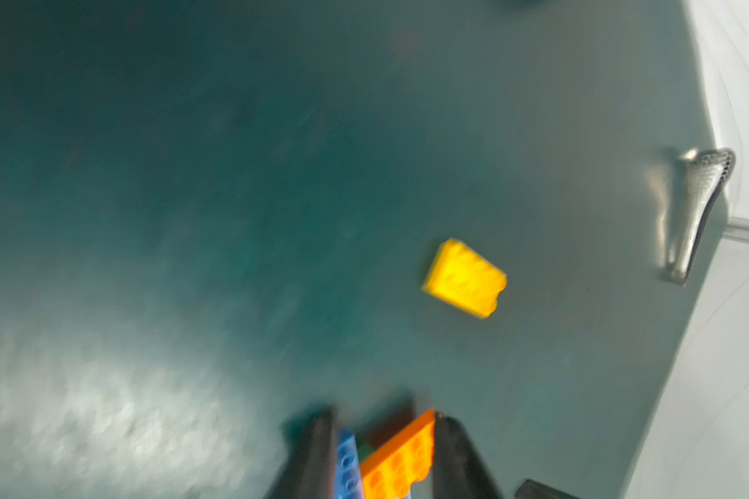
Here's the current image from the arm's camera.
> If pixel rows were numbered from the bottom of the photo upward, which of the yellow studded plastic brick at (467, 281) or the orange brick at (398, 465) would sit on a lower-numbered row?
the orange brick
> From the camera's view, does the yellow studded plastic brick at (467, 281) add to the count of things on the gripper's left side?
no
> Measuring in pixels up from the bottom edge of the photo, is the orange brick at (398, 465) at a lesser height than the yellow studded plastic brick at (467, 281)?
yes
